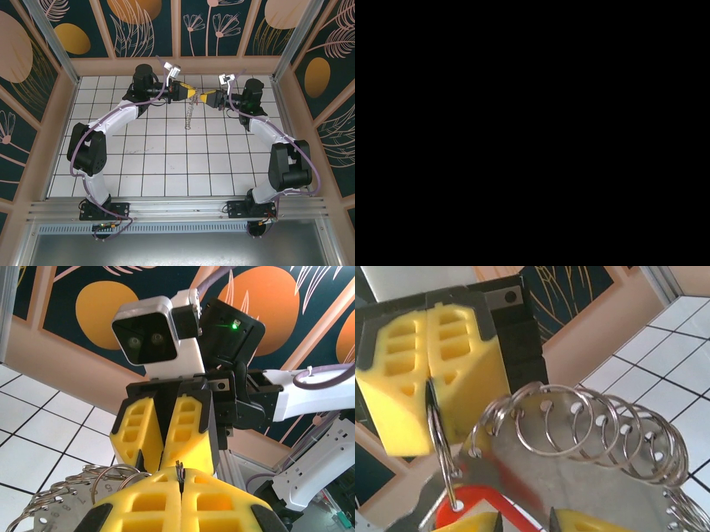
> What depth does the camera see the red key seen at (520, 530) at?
11.0 cm or so.
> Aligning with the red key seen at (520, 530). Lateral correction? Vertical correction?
Go 0.2 cm to the left and 1.4 cm down.
